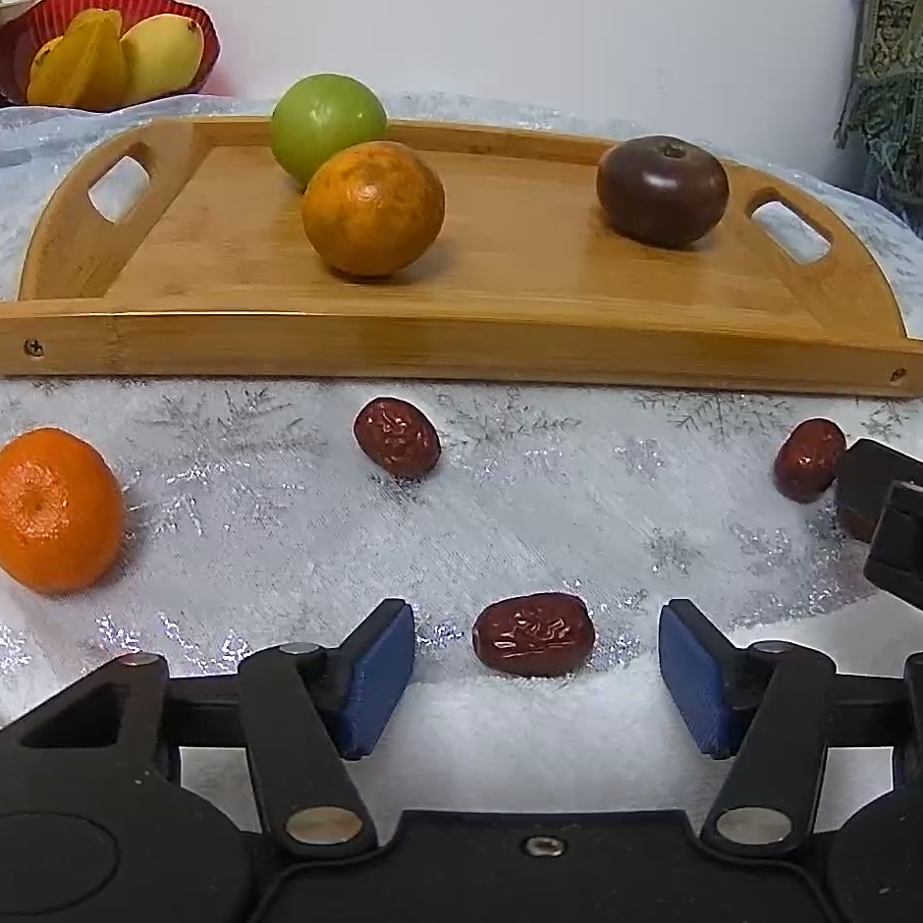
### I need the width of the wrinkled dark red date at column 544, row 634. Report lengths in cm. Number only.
1.9

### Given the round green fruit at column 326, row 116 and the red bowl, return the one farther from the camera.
red bowl

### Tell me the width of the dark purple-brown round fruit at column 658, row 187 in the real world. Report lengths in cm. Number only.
6.5

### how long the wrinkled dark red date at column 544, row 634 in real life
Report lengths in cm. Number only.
2.8

